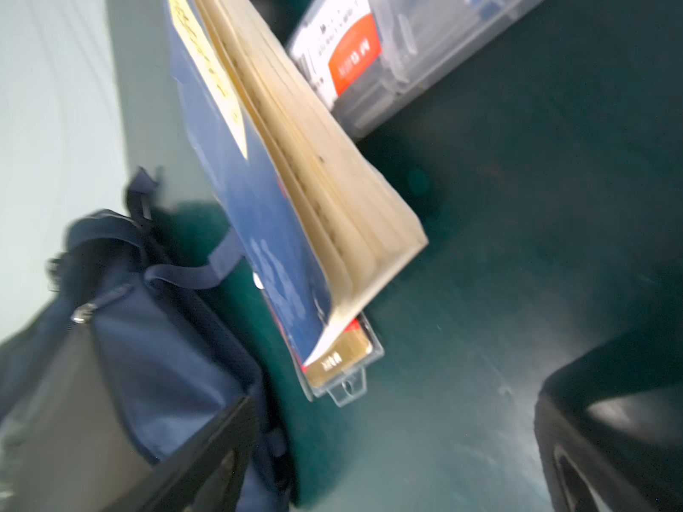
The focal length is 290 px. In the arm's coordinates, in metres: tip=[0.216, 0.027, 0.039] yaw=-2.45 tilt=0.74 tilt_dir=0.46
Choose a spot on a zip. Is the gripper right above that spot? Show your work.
Zip: at (81, 315)
Going straight down, the gripper lands at: (439, 364)
Gap right in the picture: about -0.301 m
Gap up in the picture: about -0.048 m, after correcting for the viewing angle (in raw pixels, the point is above the landing spot)
Picture right, in the arm's axes = (cos(yaw), sin(yaw)) = (cos(-2.45), sin(-2.45)) = (-0.770, -0.638)
Picture up, in the arm's axes = (-sin(yaw), cos(yaw)) = (0.638, -0.770)
Move = gap right * picture right + gap up * picture up = -0.301 * (-0.770, -0.638) + (-0.048) * (0.638, -0.770) = (0.201, 0.229) m
Target = tip + move = (0.216, 0.027) + (0.201, 0.229) = (0.417, 0.256) m
Length of the move = sqrt(0.201^2 + 0.229^2) = 0.305 m
Lined up (within 0.02 m)? 0.305 >= 0.02, so no
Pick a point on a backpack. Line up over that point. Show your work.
Backpack: at (121, 414)
Going straight down, the gripper lands at: (439, 364)
Gap right in the picture: about -0.222 m
Gap up in the picture: about -0.103 m
Picture right, in the arm's axes = (cos(yaw), sin(yaw)) = (cos(-2.45), sin(-2.45)) = (-0.770, -0.638)
Picture up, in the arm's axes = (-sin(yaw), cos(yaw)) = (0.638, -0.770)
Move = gap right * picture right + gap up * picture up = -0.222 * (-0.770, -0.638) + (-0.103) * (0.638, -0.770) = (0.105, 0.221) m
Target = tip + move = (0.216, 0.027) + (0.105, 0.221) = (0.321, 0.248) m
Length of the move = sqrt(0.105^2 + 0.221^2) = 0.245 m
Lined up to begin with (within 0.02 m)? 0.245 >= 0.02, so no
